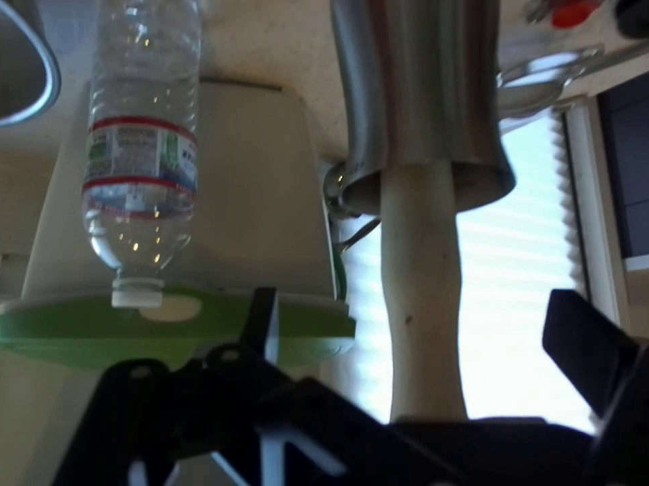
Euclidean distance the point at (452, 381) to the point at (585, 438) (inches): 5.0
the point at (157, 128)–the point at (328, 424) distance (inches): 9.5
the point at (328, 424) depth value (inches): 3.4
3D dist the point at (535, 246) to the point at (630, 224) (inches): 14.3
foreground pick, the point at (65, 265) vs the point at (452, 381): point at (452, 381)
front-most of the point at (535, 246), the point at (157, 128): point at (157, 128)
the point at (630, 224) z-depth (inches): 60.3
